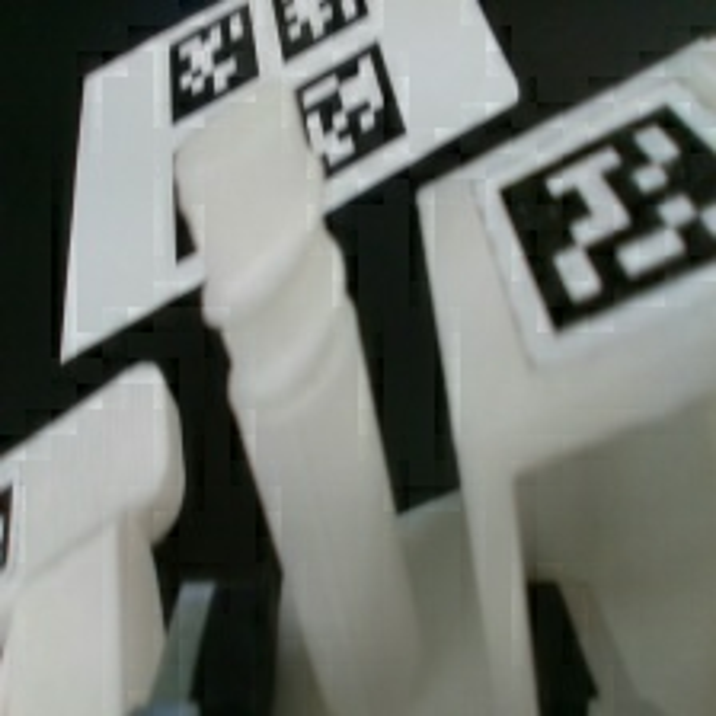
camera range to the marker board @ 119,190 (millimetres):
252
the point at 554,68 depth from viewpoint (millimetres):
221
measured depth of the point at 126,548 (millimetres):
146
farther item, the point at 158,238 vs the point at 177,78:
point at 177,78
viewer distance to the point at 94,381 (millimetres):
207
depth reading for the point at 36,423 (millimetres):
204
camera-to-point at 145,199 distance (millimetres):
245
